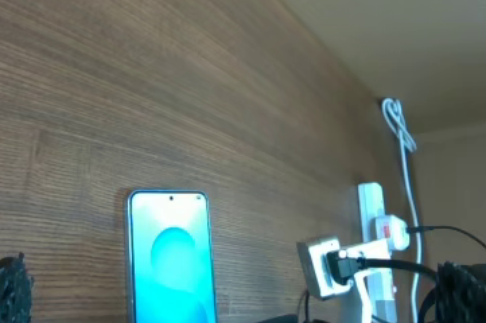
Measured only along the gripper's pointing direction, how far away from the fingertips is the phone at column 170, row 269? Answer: Approx. 15.8cm
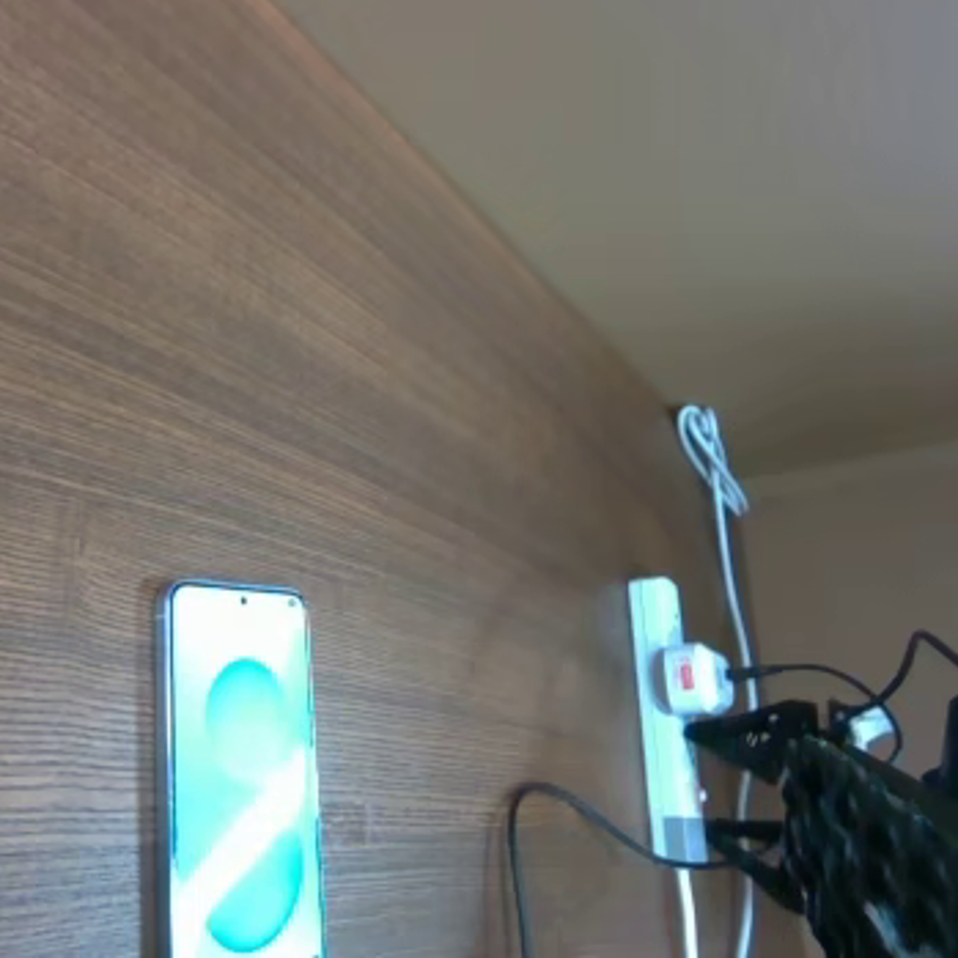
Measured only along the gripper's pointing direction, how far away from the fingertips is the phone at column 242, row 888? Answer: Approx. 12.8cm
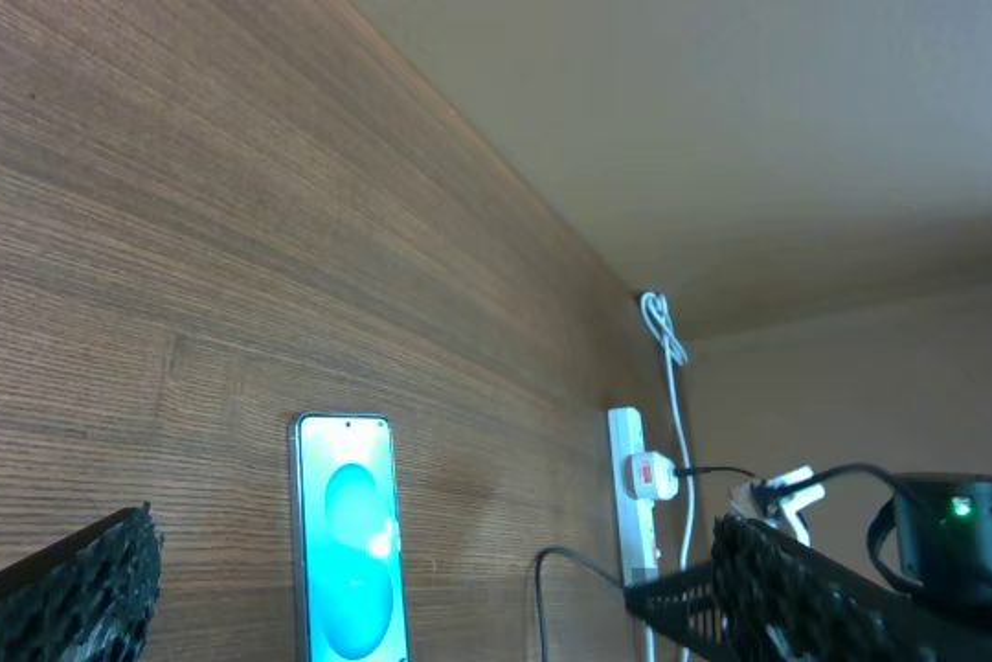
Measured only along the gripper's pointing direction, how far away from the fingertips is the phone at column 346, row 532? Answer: Approx. 15.5cm
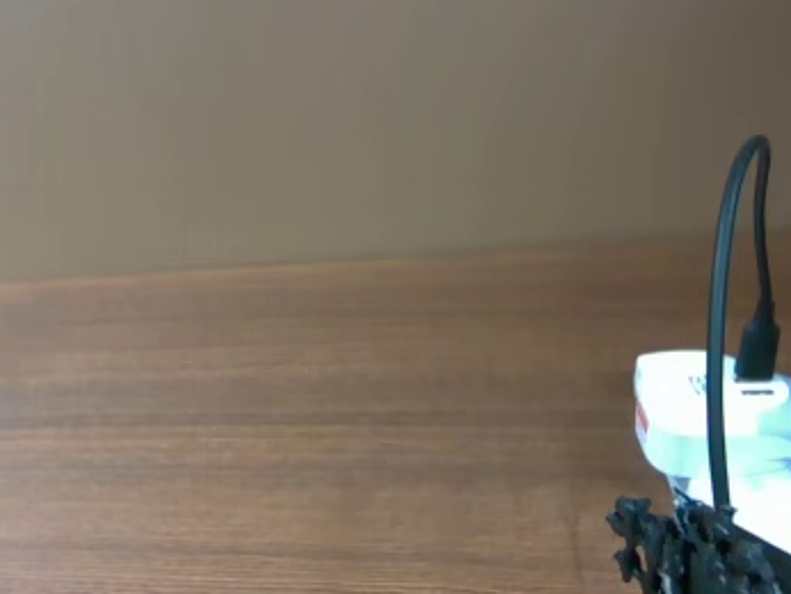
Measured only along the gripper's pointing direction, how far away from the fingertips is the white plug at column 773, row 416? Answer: Approx. 18.6cm
